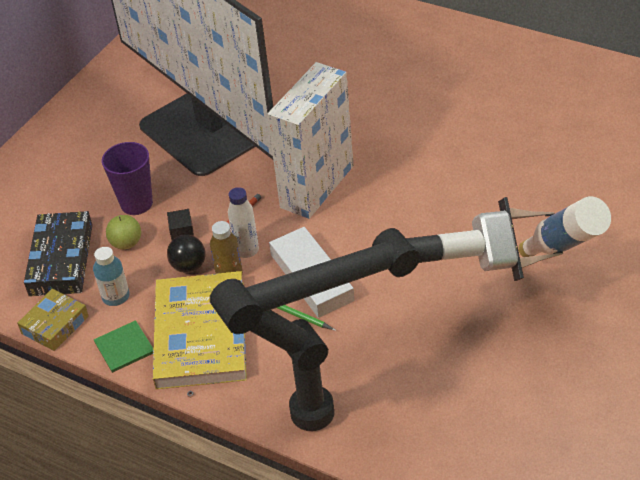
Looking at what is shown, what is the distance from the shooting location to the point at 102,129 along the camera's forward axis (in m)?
2.480

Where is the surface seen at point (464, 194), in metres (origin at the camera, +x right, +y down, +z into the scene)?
(0.260, -0.082, 2.277)

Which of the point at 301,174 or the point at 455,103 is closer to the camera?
the point at 301,174

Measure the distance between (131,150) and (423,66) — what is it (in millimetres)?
636

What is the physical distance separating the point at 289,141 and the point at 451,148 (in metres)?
0.370

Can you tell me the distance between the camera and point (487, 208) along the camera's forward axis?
7.375 feet

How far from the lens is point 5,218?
7.622 feet

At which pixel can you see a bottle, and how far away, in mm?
(225, 249), 2111 mm

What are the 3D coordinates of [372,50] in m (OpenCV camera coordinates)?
(0.108, -0.389, 2.591)

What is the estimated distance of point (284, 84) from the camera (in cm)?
253.5

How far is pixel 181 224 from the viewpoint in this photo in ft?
7.286

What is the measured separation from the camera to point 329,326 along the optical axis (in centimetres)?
207.4

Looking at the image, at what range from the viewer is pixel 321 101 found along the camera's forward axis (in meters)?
2.147

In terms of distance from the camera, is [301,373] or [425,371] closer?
[301,373]

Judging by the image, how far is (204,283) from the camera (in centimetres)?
213.4

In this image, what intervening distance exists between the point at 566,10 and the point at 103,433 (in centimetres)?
289.9

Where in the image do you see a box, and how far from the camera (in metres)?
(58, 253), 2.197 metres

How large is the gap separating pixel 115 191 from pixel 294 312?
42.0 cm

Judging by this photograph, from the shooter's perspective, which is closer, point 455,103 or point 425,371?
point 425,371
